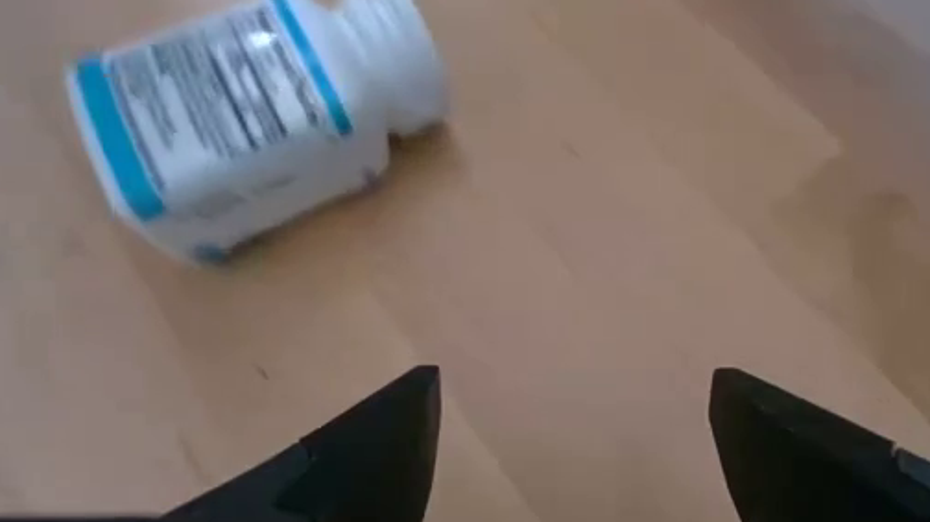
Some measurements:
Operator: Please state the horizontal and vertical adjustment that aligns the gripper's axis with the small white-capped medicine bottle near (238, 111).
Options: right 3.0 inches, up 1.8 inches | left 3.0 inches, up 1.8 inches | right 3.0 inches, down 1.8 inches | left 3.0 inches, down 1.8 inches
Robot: left 3.0 inches, up 1.8 inches
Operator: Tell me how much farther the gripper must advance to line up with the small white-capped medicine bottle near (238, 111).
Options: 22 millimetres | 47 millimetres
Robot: 47 millimetres
